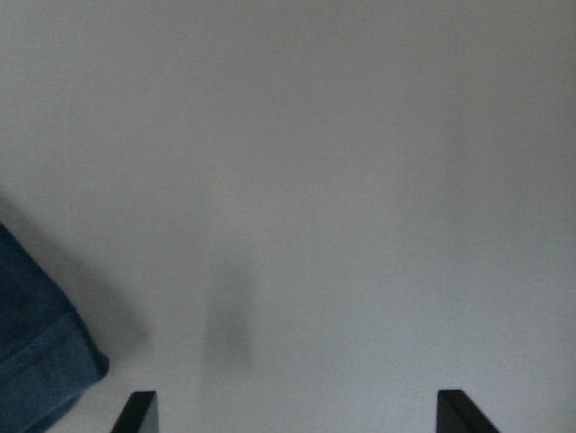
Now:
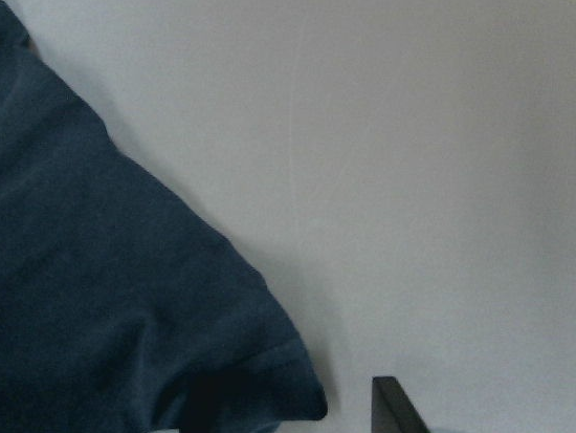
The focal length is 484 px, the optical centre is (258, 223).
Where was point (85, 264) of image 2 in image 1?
out of view
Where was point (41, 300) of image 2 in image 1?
out of view
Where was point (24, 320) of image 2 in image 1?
out of view
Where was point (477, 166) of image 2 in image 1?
[249, 152]
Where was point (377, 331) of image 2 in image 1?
[132, 295]
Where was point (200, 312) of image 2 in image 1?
out of view
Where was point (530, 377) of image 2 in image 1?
[266, 341]
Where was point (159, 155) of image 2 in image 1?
out of view
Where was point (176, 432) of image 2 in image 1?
out of view
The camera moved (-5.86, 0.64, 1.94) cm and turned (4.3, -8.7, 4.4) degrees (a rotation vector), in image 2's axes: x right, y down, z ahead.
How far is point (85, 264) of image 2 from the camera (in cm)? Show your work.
In image 1: out of view, so can't triangulate
Depth by eye ≈ 16.9 cm
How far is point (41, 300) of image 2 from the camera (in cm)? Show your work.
In image 1: out of view, so can't triangulate
Depth by eye ≈ 16.5 cm
